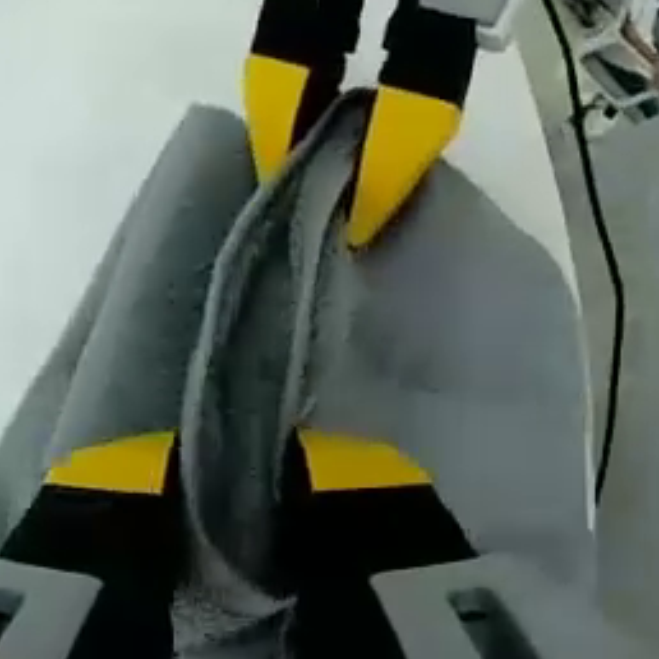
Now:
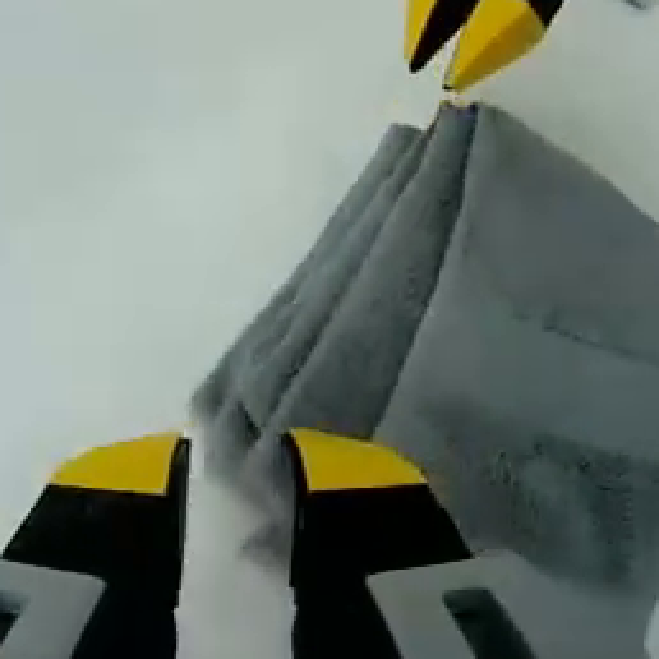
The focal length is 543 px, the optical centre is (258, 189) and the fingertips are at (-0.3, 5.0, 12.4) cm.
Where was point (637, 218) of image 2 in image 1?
[499, 218]
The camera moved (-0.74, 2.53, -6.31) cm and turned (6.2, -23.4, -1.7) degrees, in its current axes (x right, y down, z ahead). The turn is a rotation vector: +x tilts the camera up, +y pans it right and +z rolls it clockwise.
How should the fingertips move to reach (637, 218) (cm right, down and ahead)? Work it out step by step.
Match in image 1: (499, 218)
Lens distortion: too large to triangulate
Depth by eye ~ 19.4 cm
Right of the camera ~ 16.5 cm
Down from the camera ~ 1.2 cm
Offset = (right, down, depth) - fingertips = (16.5, 1.2, 19.4) - (-0.3, 5.0, 12.4) = (16.8, -3.8, 7.0) cm
If I closed now, would that point be between the fingertips? no
